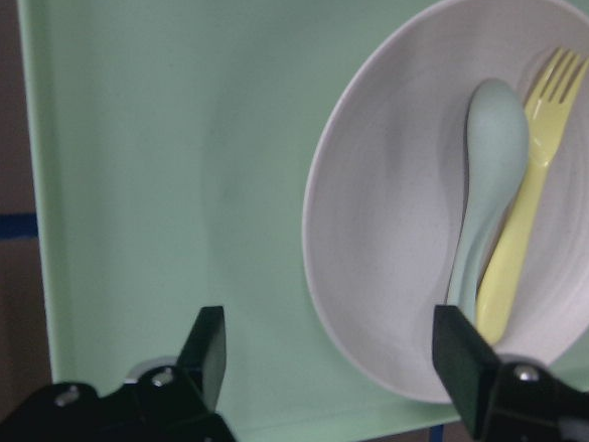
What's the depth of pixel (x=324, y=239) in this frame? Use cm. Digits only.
22.0
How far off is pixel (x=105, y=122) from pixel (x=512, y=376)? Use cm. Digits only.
16.1
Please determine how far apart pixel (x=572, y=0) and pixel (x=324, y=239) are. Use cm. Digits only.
18.1
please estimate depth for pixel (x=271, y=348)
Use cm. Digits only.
22.7
